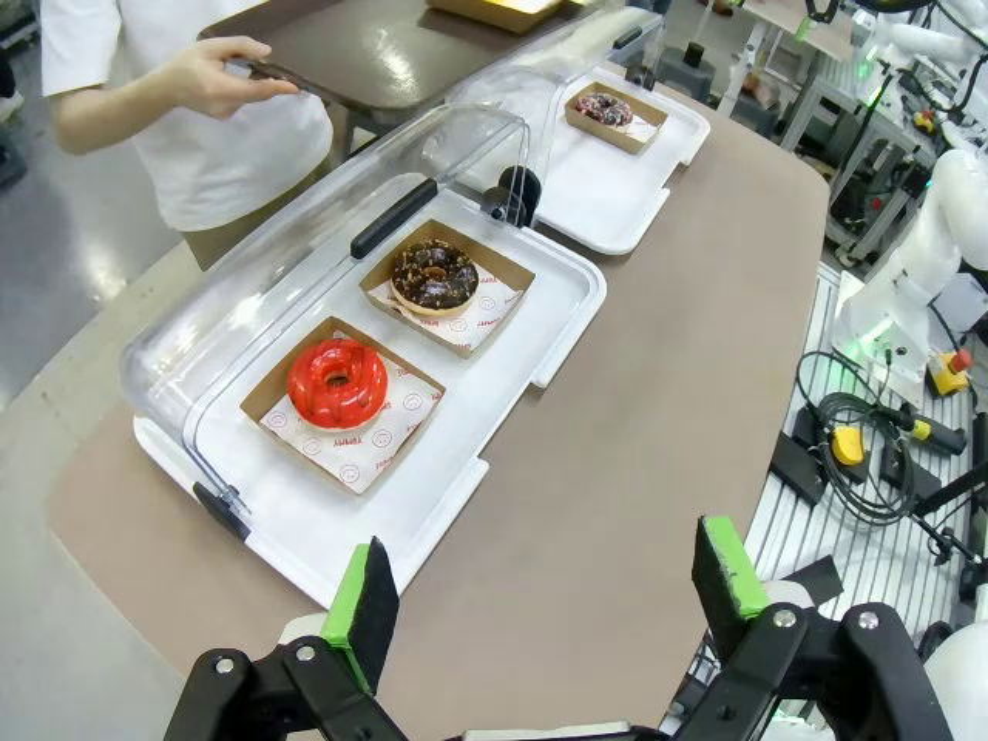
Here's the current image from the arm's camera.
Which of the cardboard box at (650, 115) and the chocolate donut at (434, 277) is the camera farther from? The cardboard box.
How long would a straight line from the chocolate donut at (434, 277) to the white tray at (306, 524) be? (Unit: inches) ~11.0 inches.
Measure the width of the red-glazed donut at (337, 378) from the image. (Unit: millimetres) ~89 millimetres.
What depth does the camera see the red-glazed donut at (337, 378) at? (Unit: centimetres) ~49.8 centimetres.
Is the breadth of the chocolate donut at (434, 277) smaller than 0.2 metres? Yes.
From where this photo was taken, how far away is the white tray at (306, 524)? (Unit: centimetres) ~45.1 centimetres.
